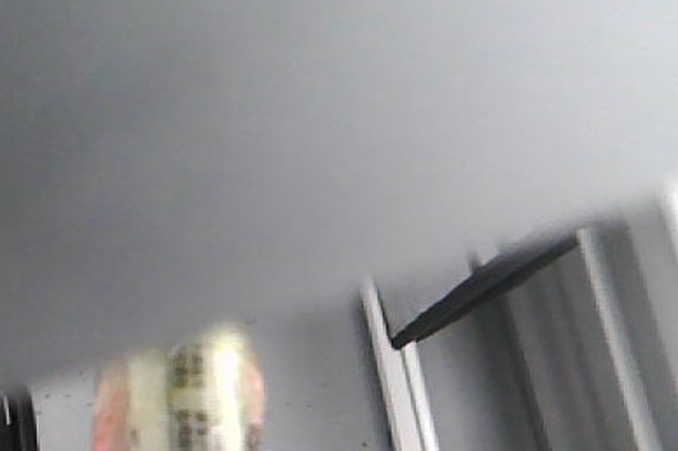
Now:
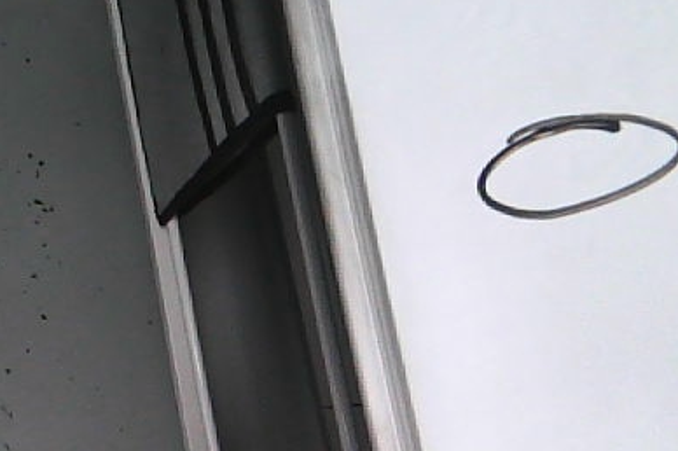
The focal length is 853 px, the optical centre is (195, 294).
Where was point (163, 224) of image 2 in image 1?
[398, 348]
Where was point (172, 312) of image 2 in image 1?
out of view
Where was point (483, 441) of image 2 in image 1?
out of view
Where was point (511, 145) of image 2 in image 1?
out of view
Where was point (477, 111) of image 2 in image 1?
out of view
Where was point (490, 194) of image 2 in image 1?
out of view
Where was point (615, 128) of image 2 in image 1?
out of view
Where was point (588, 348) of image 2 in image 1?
out of view
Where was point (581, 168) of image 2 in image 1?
out of view
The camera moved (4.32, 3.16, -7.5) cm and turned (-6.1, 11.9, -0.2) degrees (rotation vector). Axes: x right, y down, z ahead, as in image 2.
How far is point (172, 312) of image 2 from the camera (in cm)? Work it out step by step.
Match in image 1: out of view, so can't triangulate
Depth ≈ 73.8 cm
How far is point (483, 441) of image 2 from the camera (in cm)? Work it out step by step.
Match in image 1: out of view, so can't triangulate
Depth ≈ 32.1 cm
